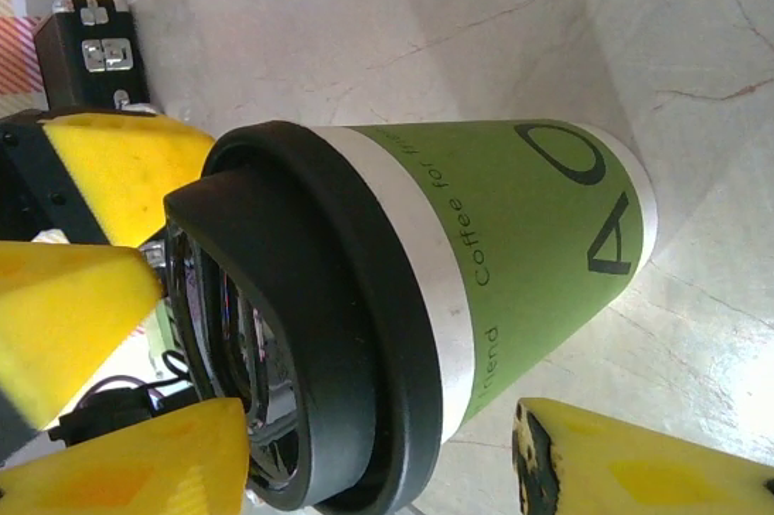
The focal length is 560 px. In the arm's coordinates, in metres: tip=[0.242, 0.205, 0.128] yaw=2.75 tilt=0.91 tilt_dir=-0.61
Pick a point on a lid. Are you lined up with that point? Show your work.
Lid: pixel (334, 344)
Where the gripper would land if lowered straight down: (383, 425)
Gap right in the image: about -0.003 m
Gap up in the image: about 0.016 m
Image right, in the arm's axes = (cos(yaw), sin(yaw)) = (cos(2.75), sin(2.75)) = (-0.924, 0.382)
Image up, in the arm's axes = (-sin(yaw), cos(yaw)) = (-0.382, -0.924)
Move = gap right * image right + gap up * image up = -0.003 * (-0.924, 0.382) + 0.016 * (-0.382, -0.924) = (-0.003, -0.016) m
New position = tip + move = (0.242, 0.205) + (-0.003, -0.016) = (0.239, 0.189) m
Length of the move = sqrt((-0.003)^2 + (-0.016)^2) = 0.016 m
Lined up (within 0.02 m)? 0.016 < 0.02, so yes
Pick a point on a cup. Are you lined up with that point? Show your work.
Cup: pixel (518, 245)
Where the gripper would land if lowered straight down: (383, 425)
Gap right in the image: about -0.004 m
Gap up in the image: about 0.022 m
Image right, in the arm's axes = (cos(yaw), sin(yaw)) = (cos(2.75), sin(2.75)) = (-0.924, 0.382)
Image up, in the arm's axes = (-sin(yaw), cos(yaw)) = (-0.382, -0.924)
Move = gap right * image right + gap up * image up = -0.004 * (-0.924, 0.382) + 0.022 * (-0.382, -0.924) = (-0.005, -0.022) m
New position = tip + move = (0.242, 0.205) + (-0.005, -0.022) = (0.237, 0.183) m
Length of the move = sqrt((-0.005)^2 + (-0.022)^2) = 0.023 m
Lined up (within 0.02 m)? 0.023 >= 0.02, so no
